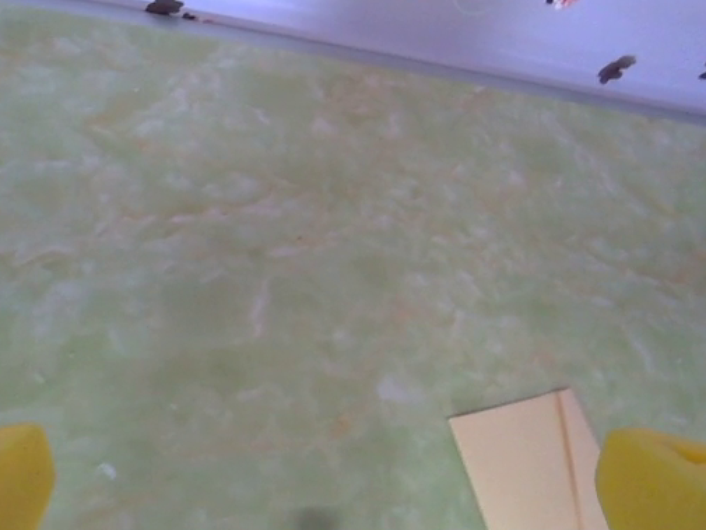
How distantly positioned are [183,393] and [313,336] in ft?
0.296

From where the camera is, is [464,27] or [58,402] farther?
[464,27]

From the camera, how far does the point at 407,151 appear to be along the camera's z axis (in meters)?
0.474

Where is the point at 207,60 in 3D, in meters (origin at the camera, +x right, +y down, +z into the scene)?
(-0.120, -0.169, 0.442)

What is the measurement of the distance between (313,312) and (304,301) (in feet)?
0.033

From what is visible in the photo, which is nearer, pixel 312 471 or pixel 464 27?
pixel 312 471

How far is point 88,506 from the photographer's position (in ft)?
0.881

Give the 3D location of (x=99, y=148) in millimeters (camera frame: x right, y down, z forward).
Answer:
(-175, -80, 366)

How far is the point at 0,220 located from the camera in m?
0.318

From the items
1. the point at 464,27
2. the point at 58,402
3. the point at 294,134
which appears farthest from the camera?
the point at 464,27

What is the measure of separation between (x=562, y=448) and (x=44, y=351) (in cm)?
33.6

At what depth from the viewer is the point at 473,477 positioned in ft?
1.157

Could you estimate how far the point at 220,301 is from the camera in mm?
347

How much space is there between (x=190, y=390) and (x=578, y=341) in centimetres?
29.7

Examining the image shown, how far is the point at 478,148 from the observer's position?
510 millimetres

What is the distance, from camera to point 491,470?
35.9 centimetres

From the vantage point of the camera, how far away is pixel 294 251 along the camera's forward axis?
385 millimetres

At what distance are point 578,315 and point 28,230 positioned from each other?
0.406 metres

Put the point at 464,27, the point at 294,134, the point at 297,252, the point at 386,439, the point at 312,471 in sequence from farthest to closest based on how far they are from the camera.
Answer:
the point at 464,27 > the point at 294,134 > the point at 297,252 > the point at 386,439 > the point at 312,471

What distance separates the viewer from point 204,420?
30.9cm

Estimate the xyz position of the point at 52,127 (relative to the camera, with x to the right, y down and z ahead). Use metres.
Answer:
(-0.206, -0.094, 0.361)

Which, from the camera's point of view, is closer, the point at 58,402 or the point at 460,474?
the point at 58,402

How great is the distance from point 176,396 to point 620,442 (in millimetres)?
265
